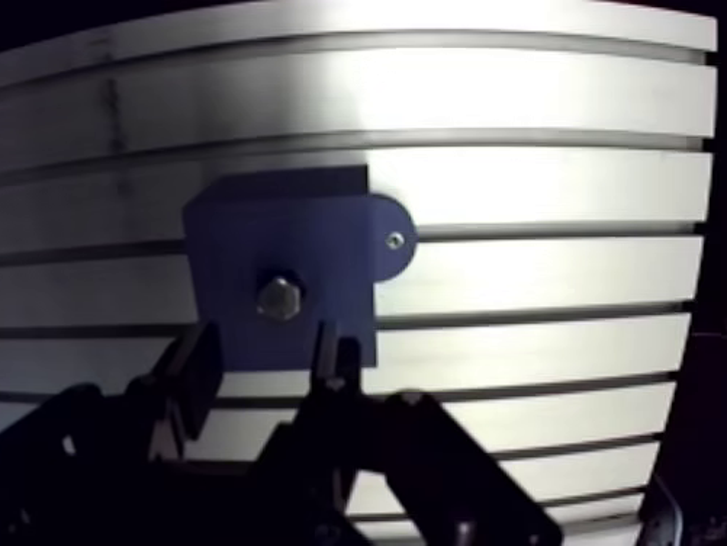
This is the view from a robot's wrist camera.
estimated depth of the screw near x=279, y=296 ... 21 centimeters.
